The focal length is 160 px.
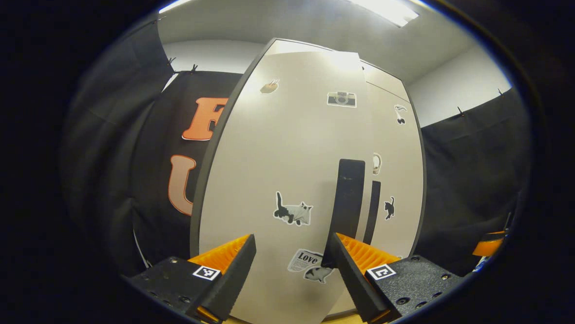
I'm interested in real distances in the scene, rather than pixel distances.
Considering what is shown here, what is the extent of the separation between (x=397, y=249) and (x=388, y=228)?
0.269 feet

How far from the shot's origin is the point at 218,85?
0.767 meters

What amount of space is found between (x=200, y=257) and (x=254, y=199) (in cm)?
14.4

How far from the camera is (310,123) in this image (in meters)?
0.261

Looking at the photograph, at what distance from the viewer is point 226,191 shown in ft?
0.741

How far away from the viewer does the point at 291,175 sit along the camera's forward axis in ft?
0.775

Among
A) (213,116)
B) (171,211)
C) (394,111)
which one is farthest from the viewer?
(213,116)

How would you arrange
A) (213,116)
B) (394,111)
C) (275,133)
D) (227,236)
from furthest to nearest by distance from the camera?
(213,116) → (394,111) → (275,133) → (227,236)

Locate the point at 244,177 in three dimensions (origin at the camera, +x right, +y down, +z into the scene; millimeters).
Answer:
(-67, 27, 234)

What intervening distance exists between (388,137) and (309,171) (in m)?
0.227

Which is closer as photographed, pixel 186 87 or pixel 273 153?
pixel 273 153

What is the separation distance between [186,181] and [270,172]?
1.986ft

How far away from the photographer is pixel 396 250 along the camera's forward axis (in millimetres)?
233

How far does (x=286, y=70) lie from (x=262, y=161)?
10.07 inches

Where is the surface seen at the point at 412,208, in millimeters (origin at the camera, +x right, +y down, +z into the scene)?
(294, 127, 263)

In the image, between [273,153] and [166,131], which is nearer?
[273,153]

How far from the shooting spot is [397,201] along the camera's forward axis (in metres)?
0.265

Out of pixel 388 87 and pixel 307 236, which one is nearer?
pixel 307 236

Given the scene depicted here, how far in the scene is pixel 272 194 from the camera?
0.748 ft

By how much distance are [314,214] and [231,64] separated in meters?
1.252

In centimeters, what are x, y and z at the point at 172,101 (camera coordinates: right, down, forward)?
(-69.3, -40.2, 67.3)

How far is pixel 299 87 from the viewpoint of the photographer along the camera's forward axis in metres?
0.290

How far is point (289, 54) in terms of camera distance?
1.115 ft
